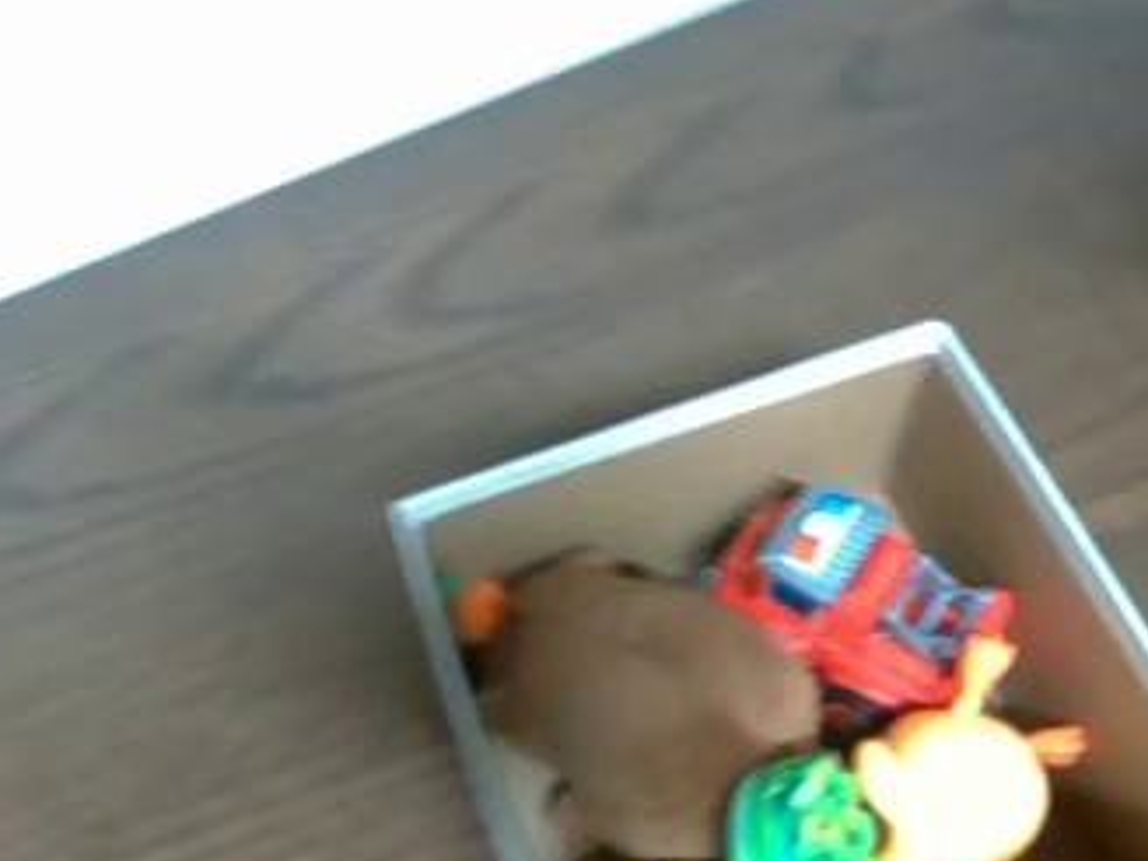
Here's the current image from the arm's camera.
**Judging by the image, how wide do you think the brown plush at pixel [649, 694] is? (Unit: m)**
It's about 0.094 metres across.

**Estimate the distance that separates the yellow duck at pixel [953, 778] and the container at pixel [883, 418]. (Unit: m)**
About 0.131 metres.

**I want to know how far the yellow duck at pixel [953, 778] is from the camera. (Unit: m)**
Estimated at 0.335 metres.

**Okay, the round green spoked toy at pixel [806, 831] versus the container at pixel [883, 418]: which one's closer to the camera?**
the round green spoked toy

